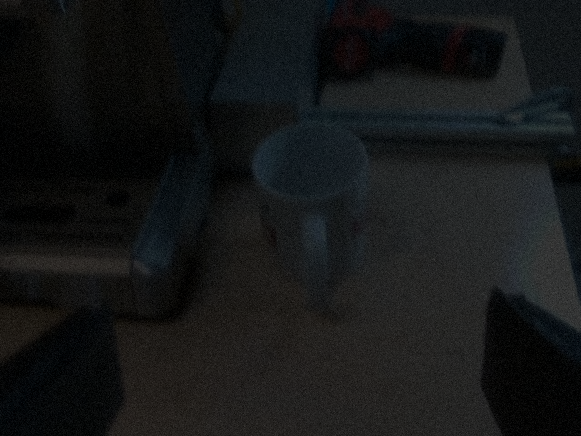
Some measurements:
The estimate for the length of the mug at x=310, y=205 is 13.8 cm.
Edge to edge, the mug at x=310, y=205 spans 7.6 cm.
